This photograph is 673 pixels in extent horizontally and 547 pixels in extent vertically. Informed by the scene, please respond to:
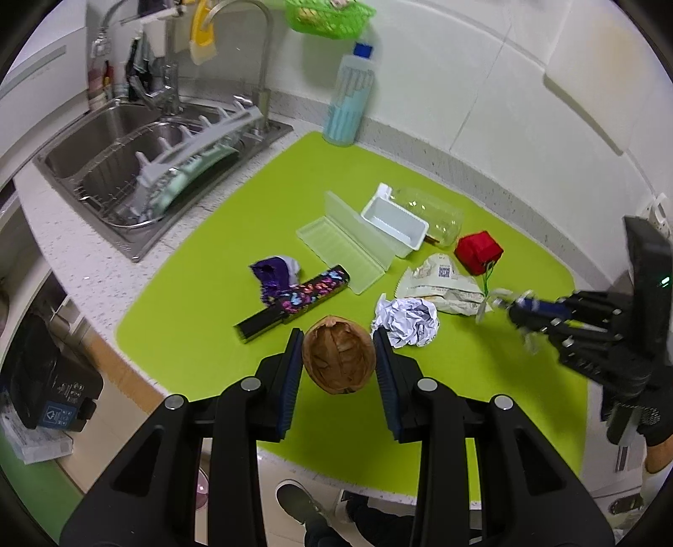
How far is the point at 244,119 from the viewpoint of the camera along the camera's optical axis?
300 millimetres

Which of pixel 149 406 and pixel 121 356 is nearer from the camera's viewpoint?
pixel 121 356

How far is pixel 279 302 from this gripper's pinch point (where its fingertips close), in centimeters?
11.6

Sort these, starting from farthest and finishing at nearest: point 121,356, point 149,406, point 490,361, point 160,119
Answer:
point 149,406, point 160,119, point 490,361, point 121,356

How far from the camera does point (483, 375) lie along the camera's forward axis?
10.14 inches

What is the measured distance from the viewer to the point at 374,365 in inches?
4.51

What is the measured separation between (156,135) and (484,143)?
708 millimetres

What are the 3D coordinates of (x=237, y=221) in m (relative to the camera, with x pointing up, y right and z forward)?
(0.064, -0.123, 0.303)

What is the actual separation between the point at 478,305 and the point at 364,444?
0.684 ft

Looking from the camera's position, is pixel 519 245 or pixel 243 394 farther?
pixel 519 245

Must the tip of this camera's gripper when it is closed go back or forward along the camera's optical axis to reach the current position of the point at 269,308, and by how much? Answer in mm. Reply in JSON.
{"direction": "forward", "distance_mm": 101}

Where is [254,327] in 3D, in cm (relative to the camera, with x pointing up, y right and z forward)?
(-4.9, -7.2, 21.8)

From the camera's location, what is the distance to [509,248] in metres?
0.412

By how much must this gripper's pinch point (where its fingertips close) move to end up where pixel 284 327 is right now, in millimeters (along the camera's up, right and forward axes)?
(-18, -50, 113)

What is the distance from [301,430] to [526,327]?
0.705 ft

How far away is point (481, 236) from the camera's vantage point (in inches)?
12.63

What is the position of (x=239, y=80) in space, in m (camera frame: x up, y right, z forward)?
(0.460, -0.232, 0.462)

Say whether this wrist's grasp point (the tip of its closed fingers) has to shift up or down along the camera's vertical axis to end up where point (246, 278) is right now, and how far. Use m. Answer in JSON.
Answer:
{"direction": "up", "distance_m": 0.028}

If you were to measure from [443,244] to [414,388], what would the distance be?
0.309 meters

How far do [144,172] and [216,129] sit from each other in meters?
0.112

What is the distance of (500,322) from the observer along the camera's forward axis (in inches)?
12.12

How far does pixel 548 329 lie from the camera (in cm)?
15.6

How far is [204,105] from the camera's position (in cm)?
47.8

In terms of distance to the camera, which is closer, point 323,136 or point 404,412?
point 404,412

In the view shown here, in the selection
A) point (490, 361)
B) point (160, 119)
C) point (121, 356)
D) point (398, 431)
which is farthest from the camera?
point (160, 119)

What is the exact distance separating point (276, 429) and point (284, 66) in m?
0.607

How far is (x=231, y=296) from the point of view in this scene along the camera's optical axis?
24.8cm
